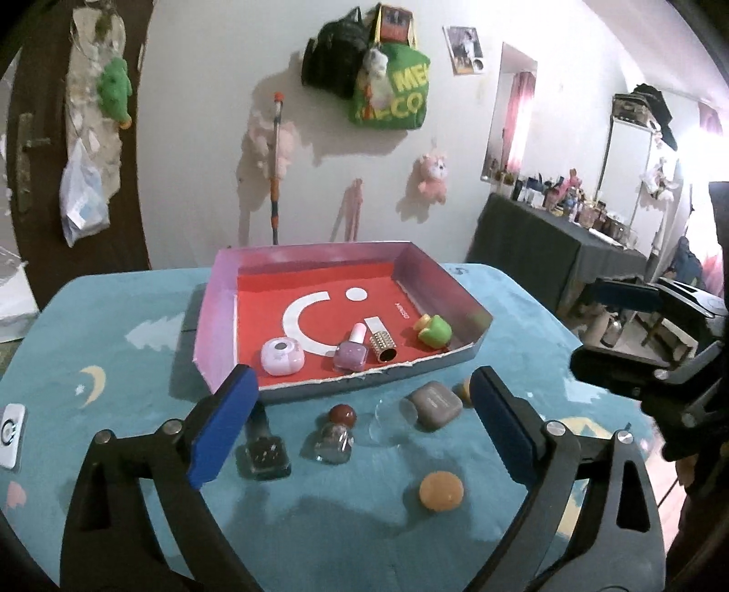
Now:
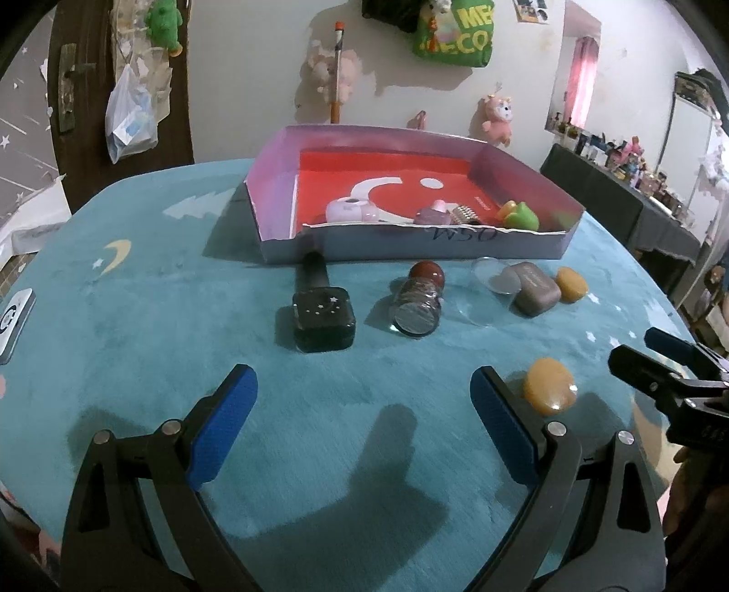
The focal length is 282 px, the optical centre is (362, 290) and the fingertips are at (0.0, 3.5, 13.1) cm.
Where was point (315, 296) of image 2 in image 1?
[261, 444]
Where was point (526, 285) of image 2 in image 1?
[428, 409]
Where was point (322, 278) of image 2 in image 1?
[264, 425]
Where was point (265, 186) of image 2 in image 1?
[212, 324]
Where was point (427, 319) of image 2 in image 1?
[342, 456]
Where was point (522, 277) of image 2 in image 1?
[425, 402]
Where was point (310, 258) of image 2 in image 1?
[255, 409]
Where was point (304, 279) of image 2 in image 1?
[250, 425]
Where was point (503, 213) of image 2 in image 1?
[419, 326]
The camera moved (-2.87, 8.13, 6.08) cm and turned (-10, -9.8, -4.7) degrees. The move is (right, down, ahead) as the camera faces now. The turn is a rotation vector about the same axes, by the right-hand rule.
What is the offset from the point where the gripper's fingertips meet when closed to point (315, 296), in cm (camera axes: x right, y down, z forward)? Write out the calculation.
Same point in image 1: (261, 444)
Lens distortion: too large to triangulate
Depth ≈ 16.4 cm
Right of the camera = (x - centre x) * depth / focal length = (315 - 362) * 16.4 / 282 = -2.7 cm
Down from the camera = (y - centre y) * depth / focal length = (296 - 290) * 16.4 / 282 = 0.3 cm
Offset = (right, down, depth) - fingertips = (-2.7, 0.3, 16.4) - (0.0, 3.5, 13.1) = (-2.7, -3.2, 3.3) cm
Would the fingertips close on that exact spot? no
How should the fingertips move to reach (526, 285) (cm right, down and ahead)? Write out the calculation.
Same point in image 1: (428, 409)
Lens distortion: too large to triangulate
Depth ≈ 19.3 cm
Right of the camera ≈ 12.9 cm
Down from the camera ≈ -0.4 cm
Offset = (right, down, depth) - fingertips = (12.9, -0.4, 19.3) - (0.0, 3.5, 13.1) = (12.9, -3.9, 6.2) cm
Would the fingertips close on that exact spot? no
